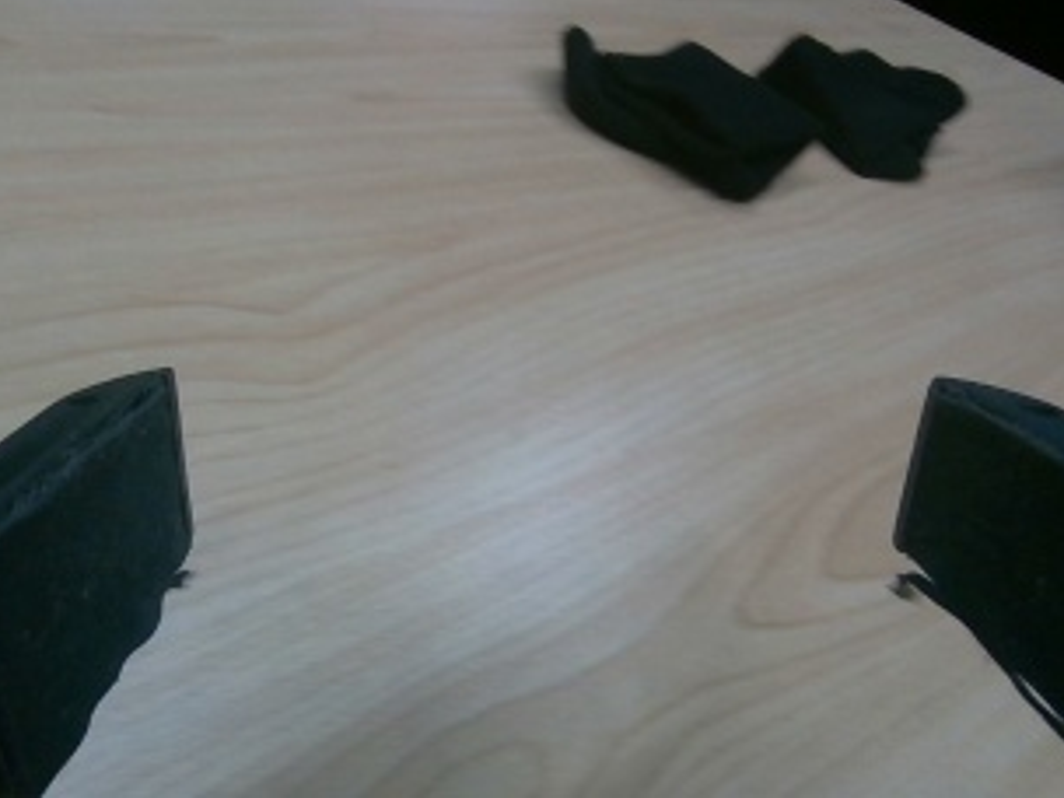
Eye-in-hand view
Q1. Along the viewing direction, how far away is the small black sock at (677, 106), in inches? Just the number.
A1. 11.2

